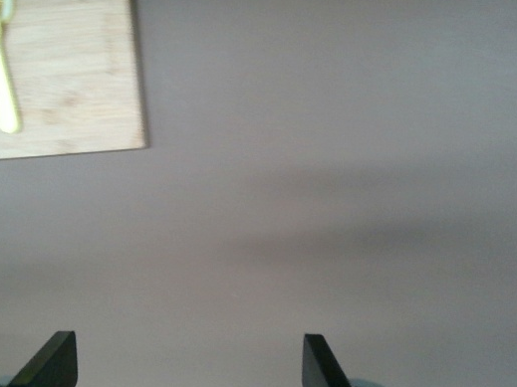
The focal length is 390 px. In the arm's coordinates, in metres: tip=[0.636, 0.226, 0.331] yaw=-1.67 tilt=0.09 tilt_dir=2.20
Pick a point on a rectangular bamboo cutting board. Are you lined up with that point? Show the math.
Rectangular bamboo cutting board: at (70, 41)
Spot straight below the gripper: (225, 203)
Offset right in the picture ≈ -0.175 m
Offset up in the picture ≈ 0.195 m
Picture right, in the arm's axes = (cos(yaw), sin(yaw)) = (cos(-1.67), sin(-1.67)) = (-0.099, -0.995)
Picture up, in the arm's axes = (-sin(yaw), cos(yaw)) = (0.995, -0.099)
Move = offset right × picture right + offset up × picture up = -0.175 × (-0.099, -0.995) + 0.195 × (0.995, -0.099) = (0.211, 0.155) m
Target = tip + move = (0.636, 0.226) + (0.211, 0.155) = (0.847, 0.381) m
Length of the move = √(0.211² + 0.155²) = 0.262 m
Lined up (within 0.02 m)? 0.262 ≥ 0.02, so no
